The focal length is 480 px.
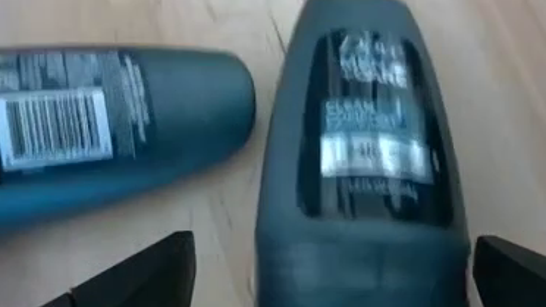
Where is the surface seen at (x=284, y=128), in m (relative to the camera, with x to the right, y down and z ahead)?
(0.003, -0.005, 0.105)

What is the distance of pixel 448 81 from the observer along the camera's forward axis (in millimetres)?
136

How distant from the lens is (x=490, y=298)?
9.7 centimetres

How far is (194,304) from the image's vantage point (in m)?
0.125

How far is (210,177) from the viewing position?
0.434 feet

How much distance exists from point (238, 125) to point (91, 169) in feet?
0.121

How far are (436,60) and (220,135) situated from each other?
2.64 inches

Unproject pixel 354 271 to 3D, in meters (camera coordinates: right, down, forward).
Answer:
(0.015, 0.022, 0.087)

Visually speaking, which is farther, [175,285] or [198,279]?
[198,279]

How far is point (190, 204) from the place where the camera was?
131 millimetres

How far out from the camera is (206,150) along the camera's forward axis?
122mm

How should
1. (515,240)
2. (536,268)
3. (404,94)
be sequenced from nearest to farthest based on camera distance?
(536,268) → (404,94) → (515,240)

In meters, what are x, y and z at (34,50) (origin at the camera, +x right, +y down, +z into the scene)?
(-0.054, -0.023, 0.111)

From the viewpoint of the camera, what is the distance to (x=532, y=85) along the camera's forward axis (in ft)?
0.443

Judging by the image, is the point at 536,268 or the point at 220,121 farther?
the point at 220,121

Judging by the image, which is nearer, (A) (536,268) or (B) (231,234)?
(A) (536,268)

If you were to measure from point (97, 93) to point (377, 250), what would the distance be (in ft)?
0.231

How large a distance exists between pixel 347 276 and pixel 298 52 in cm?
5.5

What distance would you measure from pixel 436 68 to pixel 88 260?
4.38 inches

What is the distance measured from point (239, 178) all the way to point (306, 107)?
0.119 feet

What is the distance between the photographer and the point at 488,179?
5.08 inches

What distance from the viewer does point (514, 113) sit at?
5.24 inches

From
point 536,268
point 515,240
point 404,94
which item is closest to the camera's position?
point 536,268
